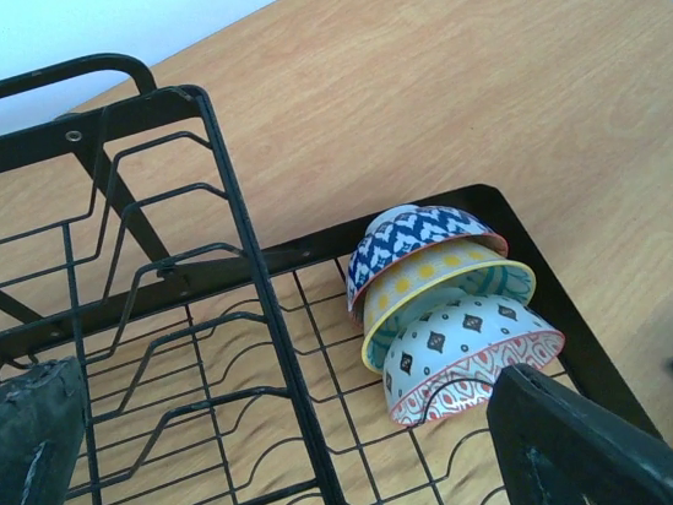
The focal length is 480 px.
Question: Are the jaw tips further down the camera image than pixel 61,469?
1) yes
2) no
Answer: 2) no

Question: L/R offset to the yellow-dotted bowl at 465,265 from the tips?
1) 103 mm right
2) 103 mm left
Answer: 1) 103 mm right

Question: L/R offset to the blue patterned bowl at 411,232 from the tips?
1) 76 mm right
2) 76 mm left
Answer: 1) 76 mm right

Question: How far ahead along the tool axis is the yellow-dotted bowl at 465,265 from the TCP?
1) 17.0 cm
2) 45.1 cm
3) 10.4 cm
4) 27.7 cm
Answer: 1) 17.0 cm

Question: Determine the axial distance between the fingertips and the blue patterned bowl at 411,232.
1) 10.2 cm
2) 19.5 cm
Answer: 2) 19.5 cm

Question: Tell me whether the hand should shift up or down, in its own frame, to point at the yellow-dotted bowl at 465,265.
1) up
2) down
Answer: 2) down

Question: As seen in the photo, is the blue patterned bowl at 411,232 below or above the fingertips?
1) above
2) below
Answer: 1) above

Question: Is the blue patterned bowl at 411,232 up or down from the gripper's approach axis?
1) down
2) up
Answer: 1) down

